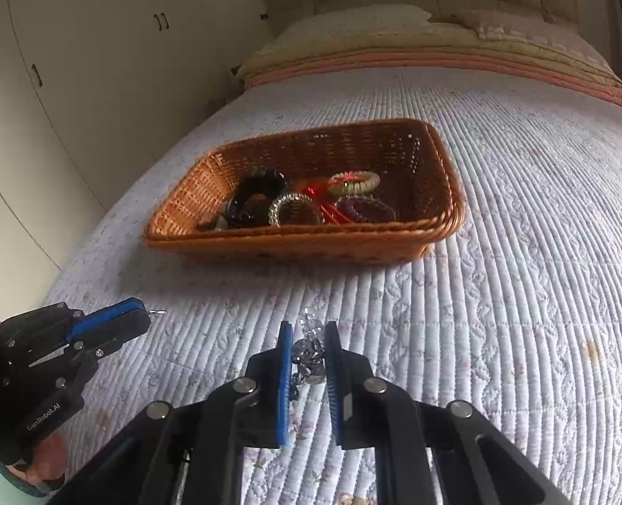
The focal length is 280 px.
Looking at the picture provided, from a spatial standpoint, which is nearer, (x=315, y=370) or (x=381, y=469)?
(x=381, y=469)

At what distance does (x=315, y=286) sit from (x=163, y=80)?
163.4 centimetres

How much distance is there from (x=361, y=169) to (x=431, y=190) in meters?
0.12

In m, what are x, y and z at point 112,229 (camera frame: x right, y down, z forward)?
(-0.363, -0.047, 0.424)

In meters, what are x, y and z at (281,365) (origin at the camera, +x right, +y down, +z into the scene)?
(-0.009, 0.036, 0.086)

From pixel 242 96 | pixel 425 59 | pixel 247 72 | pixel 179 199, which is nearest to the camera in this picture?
pixel 179 199

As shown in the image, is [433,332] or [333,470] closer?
[333,470]

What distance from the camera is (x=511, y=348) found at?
15.1cm

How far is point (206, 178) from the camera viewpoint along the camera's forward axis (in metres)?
0.33

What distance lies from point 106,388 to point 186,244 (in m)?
0.17

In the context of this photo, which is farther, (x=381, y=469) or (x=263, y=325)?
(x=263, y=325)

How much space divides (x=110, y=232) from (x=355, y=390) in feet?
1.69

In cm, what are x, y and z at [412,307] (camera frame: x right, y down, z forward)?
(7.5, 4.0, 19.7)

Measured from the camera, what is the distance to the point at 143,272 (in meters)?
0.31

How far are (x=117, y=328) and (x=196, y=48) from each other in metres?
1.97

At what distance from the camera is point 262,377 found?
0.268ft

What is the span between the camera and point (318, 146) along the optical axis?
31.4 cm

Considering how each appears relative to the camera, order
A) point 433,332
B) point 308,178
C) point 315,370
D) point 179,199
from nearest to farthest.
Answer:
point 315,370 → point 433,332 → point 179,199 → point 308,178

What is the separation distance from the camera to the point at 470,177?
0.29 meters

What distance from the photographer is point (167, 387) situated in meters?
0.19

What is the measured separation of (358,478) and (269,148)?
1.126 ft

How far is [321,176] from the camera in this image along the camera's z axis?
329 millimetres

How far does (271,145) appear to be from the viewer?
329 millimetres
